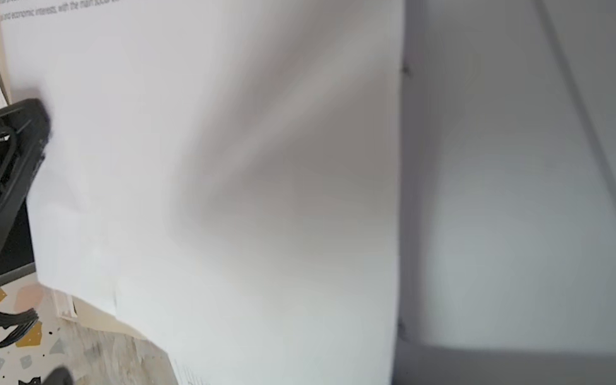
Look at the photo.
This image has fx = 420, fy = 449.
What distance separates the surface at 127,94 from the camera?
Looks like 11.9 cm.

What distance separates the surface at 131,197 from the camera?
Looks like 13.2 cm.

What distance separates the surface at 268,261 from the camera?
Looks like 11.0 cm.

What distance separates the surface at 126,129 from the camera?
Looks like 12.4 cm.

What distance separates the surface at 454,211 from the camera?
Looks like 7.2 cm.

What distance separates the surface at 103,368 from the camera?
Looks like 39.3 cm.

